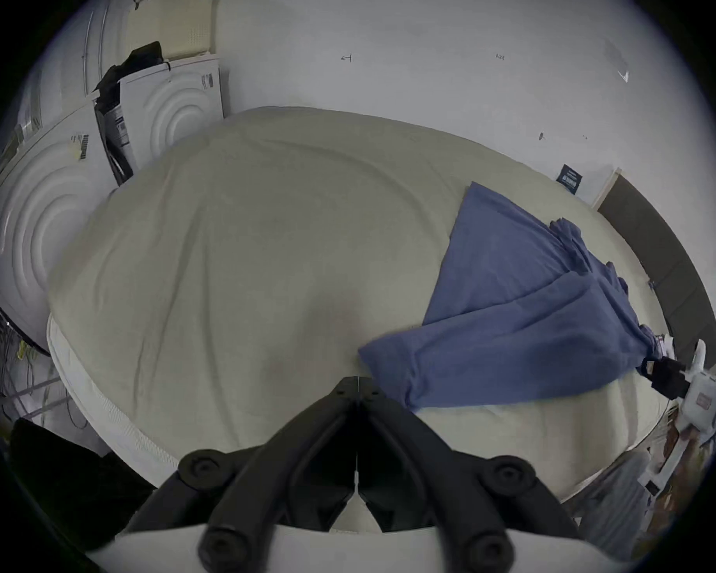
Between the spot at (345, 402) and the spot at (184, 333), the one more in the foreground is the spot at (345, 402).
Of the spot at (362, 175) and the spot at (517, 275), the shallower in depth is the spot at (517, 275).
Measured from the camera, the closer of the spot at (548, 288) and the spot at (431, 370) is the spot at (431, 370).
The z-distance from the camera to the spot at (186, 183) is 304 millimetres.
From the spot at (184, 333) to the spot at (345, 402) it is 190 millimetres.
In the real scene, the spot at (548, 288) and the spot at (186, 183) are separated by 630 millimetres, point to point.
